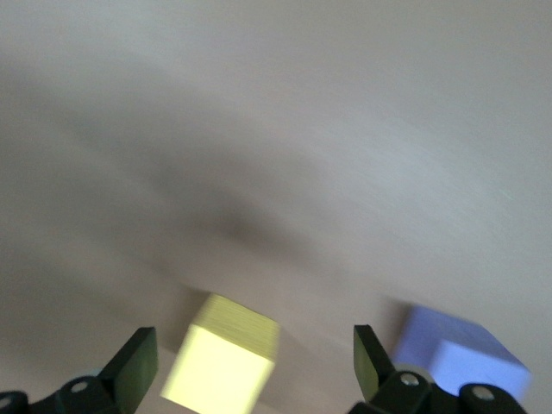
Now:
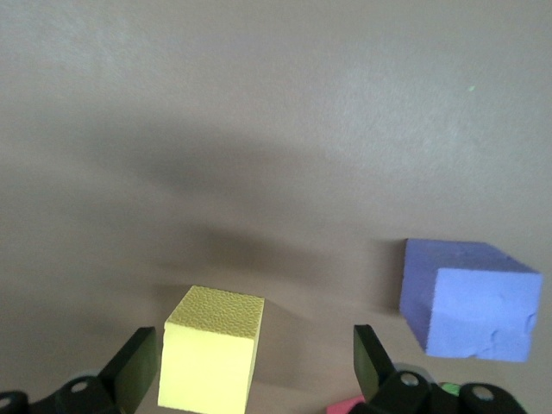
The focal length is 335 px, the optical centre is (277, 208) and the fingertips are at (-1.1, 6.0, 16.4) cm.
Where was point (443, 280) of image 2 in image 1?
[443, 351]
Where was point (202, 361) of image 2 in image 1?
[216, 367]
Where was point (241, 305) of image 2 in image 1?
[259, 325]
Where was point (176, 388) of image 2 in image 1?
[189, 386]
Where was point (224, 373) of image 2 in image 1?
[232, 383]
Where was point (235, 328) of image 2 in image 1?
[252, 344]
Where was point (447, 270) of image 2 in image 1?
[447, 342]
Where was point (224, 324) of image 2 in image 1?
[242, 338]
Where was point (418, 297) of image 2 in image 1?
[417, 359]
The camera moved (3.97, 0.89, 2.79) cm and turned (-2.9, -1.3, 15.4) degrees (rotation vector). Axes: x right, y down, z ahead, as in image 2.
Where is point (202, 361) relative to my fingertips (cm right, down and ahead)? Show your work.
Same point in image 1: (216, 367)
Lens distortion: small
Without the rotation = (216, 367) rotated by (2.9, 1.3, -15.4) degrees = (266, 356)
Parallax in x = 266 − 202 = 64 px
Pixels from centre = 266 − 277 = -11 px
Depth = (focal length × move right − pixels from centre × move ahead) ÷ parallax = (335 × 3.97 − (-11) × 2.79) ÷ 64 = (1329.95 − (-30.69)) ÷ 64 = 1360.64 ÷ 64 = 21.3 cm
Right of the camera = (x − centre x) × depth ÷ focal length = (202 − 277) × 21.3 ÷ 335 = -4.8 cm
Down from the camera = (y − centre y) × depth ÷ focal length = (361 − 208) × 21.3 ÷ 335 = 9.7 cm
Offset = (right, down, depth) − fingertips = (-4.8, 9.7, 21.3) − (-1.1, 6.0, 16.4) = (-3.7, 3.7, 4.9) cm
Between the fingers? no
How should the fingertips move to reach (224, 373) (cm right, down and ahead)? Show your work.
Same point in image 1: (232, 383)
Lens distortion: small
Without the rotation = (232, 383) rotated by (2.9, 1.3, -15.4) degrees = (285, 366)
Parallax in x = 285 − 224 = 61 px
Pixels from centre = 285 − 277 = 8 px
Depth = (focal length × move right − pixels from centre × move ahead) ÷ parallax = (335 × 3.97 − 8 × 2.79) ÷ 61 = (1329.95 − 22.32) ÷ 61 = 1307.63 ÷ 61 = 21.4 cm
Right of the camera = (x − centre x) × depth ÷ focal length = (224 − 277) × 21.4 ÷ 335 = -3.4 cm
Down from the camera = (y − centre y) × depth ÷ focal length = (373 − 208) × 21.4 ÷ 335 = 10.5 cm
Offset = (right, down, depth) − fingertips = (-3.4, 10.5, 21.4) − (-1.1, 6.0, 16.4) = (-2.3, 4.5, 5.0) cm
Between the fingers? no
